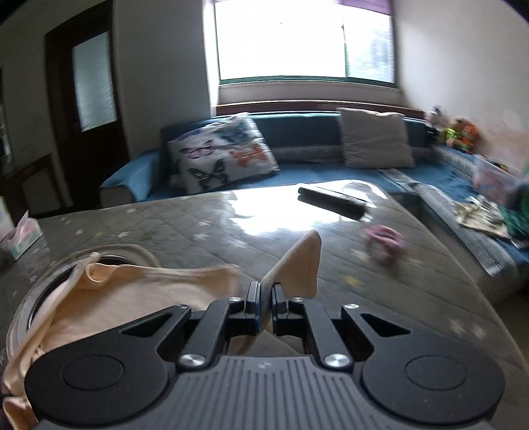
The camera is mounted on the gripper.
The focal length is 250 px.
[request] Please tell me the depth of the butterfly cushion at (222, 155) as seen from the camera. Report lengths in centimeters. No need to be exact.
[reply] 147cm
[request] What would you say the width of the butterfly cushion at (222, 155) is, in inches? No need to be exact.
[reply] 25in
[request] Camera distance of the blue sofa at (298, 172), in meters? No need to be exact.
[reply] 1.60m
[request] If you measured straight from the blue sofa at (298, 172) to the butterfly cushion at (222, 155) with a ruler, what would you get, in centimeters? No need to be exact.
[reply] 51cm
